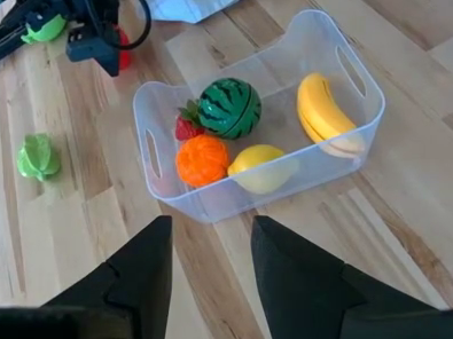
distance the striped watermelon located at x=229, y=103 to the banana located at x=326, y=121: 86 mm.
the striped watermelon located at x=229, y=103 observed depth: 342 mm.
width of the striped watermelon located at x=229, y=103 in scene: 58 mm.
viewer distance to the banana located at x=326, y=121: 318 mm.
